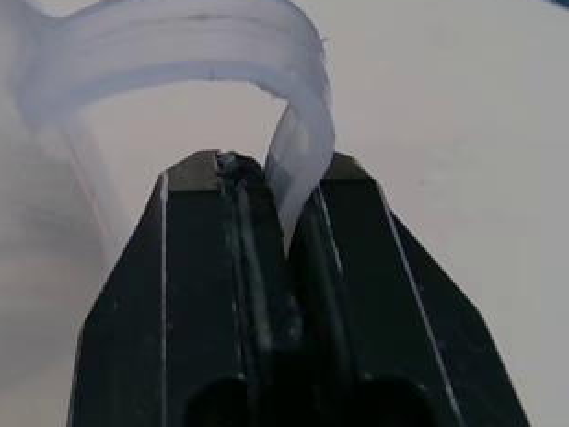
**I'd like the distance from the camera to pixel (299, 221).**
7 centimeters

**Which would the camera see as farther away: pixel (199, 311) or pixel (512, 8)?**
Pixel (512, 8)

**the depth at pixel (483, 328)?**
7 centimeters

